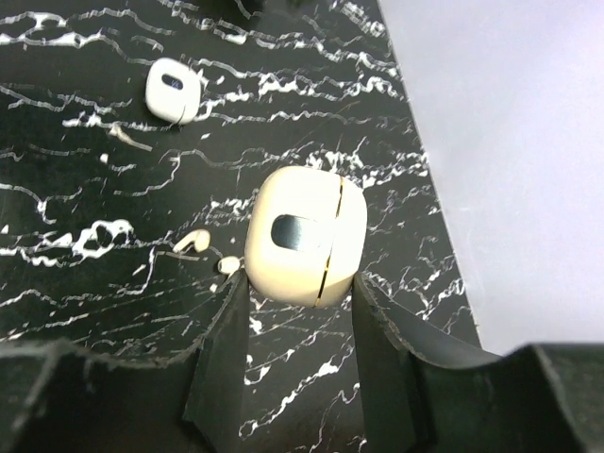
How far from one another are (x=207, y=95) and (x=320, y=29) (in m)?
0.238

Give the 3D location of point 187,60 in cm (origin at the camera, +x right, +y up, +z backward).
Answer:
(-11.4, 16.3, -35.4)

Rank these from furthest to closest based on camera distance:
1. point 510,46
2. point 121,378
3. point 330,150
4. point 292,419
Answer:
point 510,46
point 330,150
point 292,419
point 121,378

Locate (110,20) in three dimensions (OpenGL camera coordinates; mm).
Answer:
(-166, 179, -312)

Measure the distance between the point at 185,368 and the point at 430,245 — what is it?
0.557 meters

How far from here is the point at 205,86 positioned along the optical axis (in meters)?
0.362

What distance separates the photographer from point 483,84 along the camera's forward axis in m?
0.548

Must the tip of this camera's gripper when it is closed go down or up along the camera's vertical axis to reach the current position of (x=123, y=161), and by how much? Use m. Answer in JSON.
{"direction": "up", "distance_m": 0.074}

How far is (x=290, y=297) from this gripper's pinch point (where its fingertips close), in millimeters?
12

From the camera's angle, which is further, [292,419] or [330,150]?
[330,150]

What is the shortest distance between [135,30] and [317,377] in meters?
0.371

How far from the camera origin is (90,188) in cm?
27.4

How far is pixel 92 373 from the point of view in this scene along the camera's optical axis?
1.68 inches

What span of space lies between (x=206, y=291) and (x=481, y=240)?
46.3cm

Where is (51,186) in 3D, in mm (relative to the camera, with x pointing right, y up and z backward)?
(-179, 31, -258)

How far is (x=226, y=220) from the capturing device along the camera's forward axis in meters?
0.347

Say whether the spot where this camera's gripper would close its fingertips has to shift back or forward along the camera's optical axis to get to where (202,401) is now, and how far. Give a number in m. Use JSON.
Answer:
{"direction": "back", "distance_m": 0.071}

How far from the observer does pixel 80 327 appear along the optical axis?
25.2 centimetres

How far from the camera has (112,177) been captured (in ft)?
0.941

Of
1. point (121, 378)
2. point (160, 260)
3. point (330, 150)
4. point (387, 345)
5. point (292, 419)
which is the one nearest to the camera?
point (121, 378)

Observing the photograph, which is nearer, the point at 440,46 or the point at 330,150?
the point at 330,150

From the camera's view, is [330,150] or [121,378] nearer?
[121,378]

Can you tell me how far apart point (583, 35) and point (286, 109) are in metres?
0.383

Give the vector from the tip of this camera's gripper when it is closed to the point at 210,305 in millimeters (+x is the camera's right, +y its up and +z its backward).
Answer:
(-26, -2, 43)

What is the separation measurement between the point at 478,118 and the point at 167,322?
1.714 ft

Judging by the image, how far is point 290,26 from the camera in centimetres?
46.6

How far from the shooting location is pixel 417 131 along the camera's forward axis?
63.1 cm
